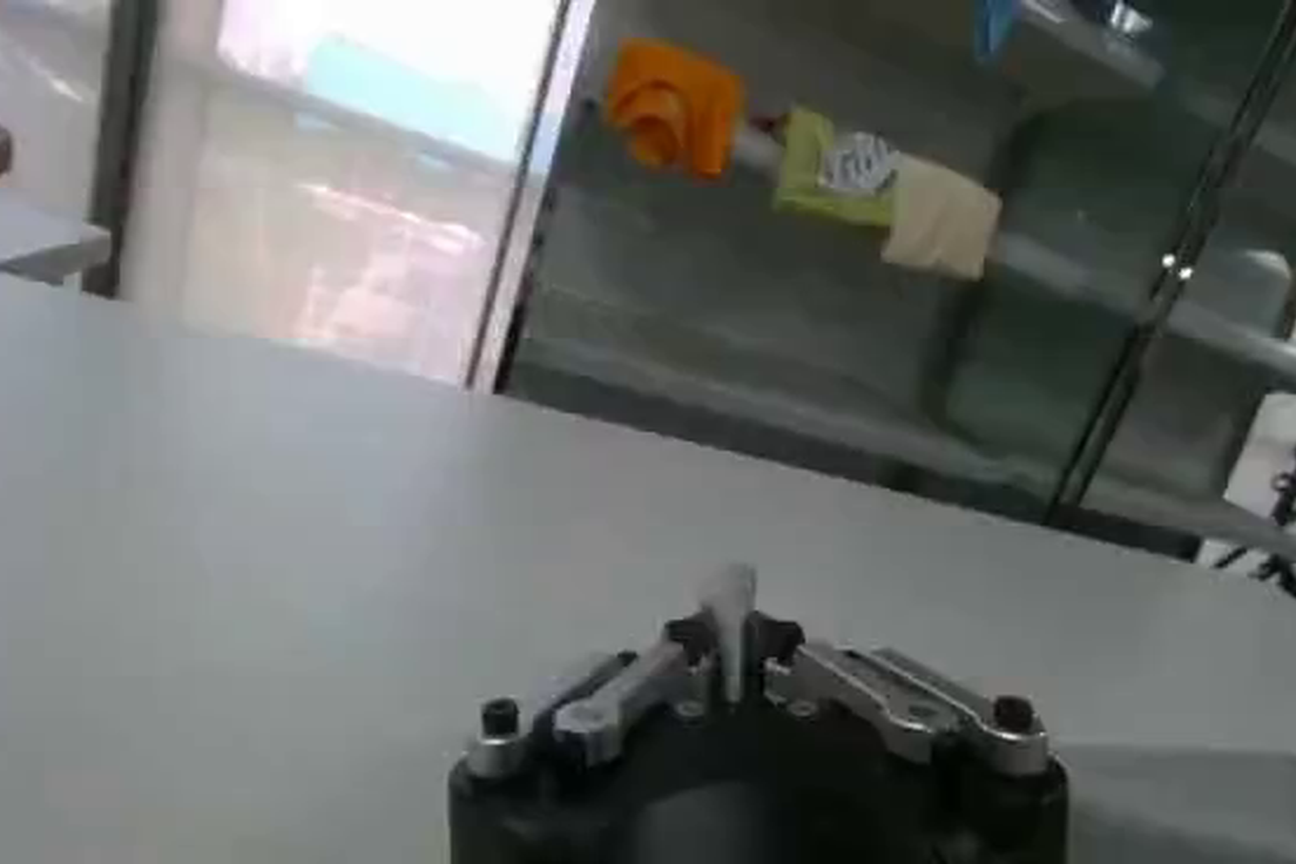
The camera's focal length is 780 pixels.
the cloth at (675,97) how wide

around 0.175m

